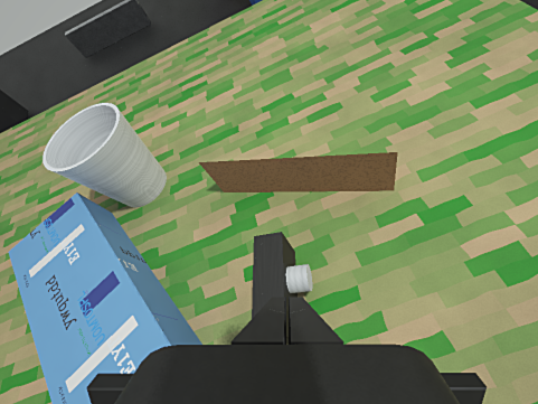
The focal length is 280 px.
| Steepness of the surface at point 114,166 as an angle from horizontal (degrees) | 81 |
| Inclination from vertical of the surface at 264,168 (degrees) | 0 |
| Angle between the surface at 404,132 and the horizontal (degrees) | 0 |
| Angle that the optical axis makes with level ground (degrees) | 52 |
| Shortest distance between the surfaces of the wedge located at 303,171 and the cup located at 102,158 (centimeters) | 6.9 |
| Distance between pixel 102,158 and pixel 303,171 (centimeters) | 16.6 |
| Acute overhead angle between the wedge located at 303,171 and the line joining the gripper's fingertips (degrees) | 10 |
